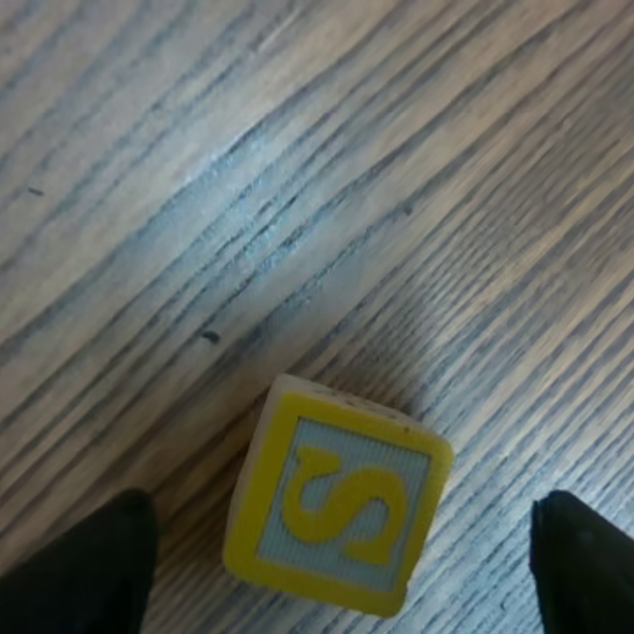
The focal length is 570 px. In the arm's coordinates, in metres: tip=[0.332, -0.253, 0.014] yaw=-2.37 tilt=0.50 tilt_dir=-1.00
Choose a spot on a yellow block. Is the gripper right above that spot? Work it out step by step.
Yellow block: pixel (344, 474)
Where the gripper would land: (334, 521)
Offset right in the picture ≈ 0.001 m
Offset up in the picture ≈ 0.009 m
Picture right, in the arm's axes = (cos(yaw), sin(yaw)) = (cos(-2.37), sin(-2.37)) = (-0.717, -0.697)
Picture up, in the arm's axes = (-sin(yaw), cos(yaw)) = (0.697, -0.717)
Move = offset right × picture right + offset up × picture up = 0.001 × (-0.717, -0.697) + 0.009 × (0.697, -0.717) = (0.006, -0.007) m
New position = tip + move = (0.332, -0.253) + (0.006, -0.007) = (0.338, -0.260) m
Length of the move = √(0.006² + (-0.007)²) = 0.009 m
Lined up (within 0.02 m)? 0.009 < 0.02, so yes
